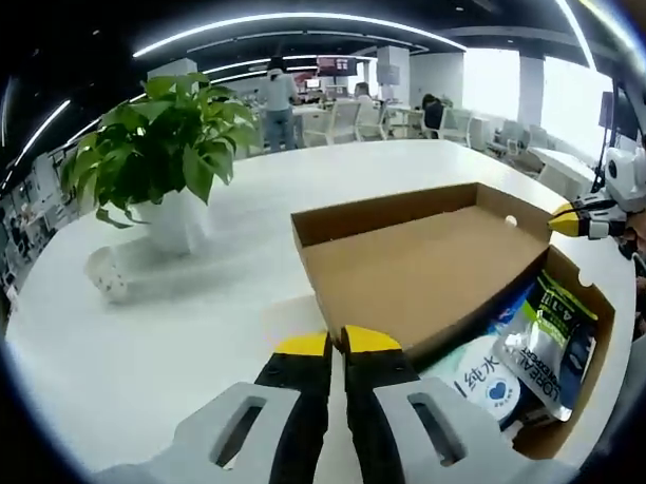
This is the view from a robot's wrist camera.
Tell which is farther away: the shoe box @ (428, 267) or point (353, 136).
Answer:
point (353, 136)
What's the distance between point (183, 119) and the shoe box @ (428, 267) (cm)?
Answer:
35.9 centimeters
Find the depth of point (276, 63). Use cm.
Answer:
190.3 centimeters
Estimate the distance from the camera to point (245, 79). Use cm.
Answer:
482.7 centimeters
Say how far point (353, 136) is from point (216, 61). Use cm.
Answer:
501.9 centimeters
Please determine how far apart point (338, 419) and point (331, 411) are. Use cm.
Answer:
1.0 centimeters
Where along the depth axis is point (216, 61), counting from the camera (cm)?
Answer:
396.2 centimeters
How far are point (276, 63) and point (245, 79) from each other (cm)?
Answer:
421.5 centimeters
